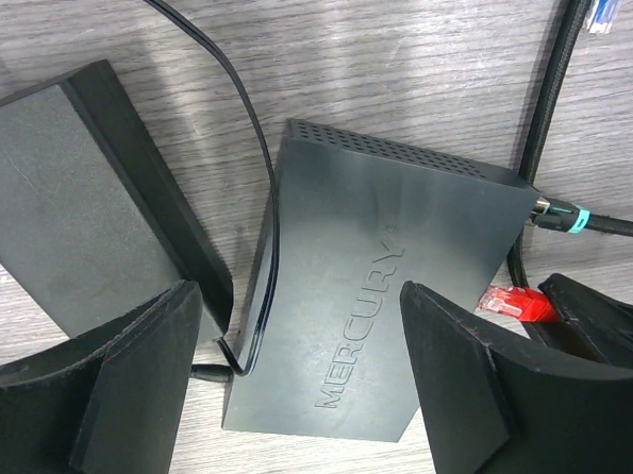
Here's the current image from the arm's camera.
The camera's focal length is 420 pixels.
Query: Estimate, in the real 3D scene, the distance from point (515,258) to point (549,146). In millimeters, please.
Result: 55 millimeters
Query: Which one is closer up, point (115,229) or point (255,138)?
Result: point (115,229)
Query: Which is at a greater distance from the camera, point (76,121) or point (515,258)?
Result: point (515,258)
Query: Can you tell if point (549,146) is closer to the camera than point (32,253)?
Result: no
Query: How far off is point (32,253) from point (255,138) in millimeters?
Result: 88 millimeters
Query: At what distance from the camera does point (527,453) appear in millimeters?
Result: 68 millimeters
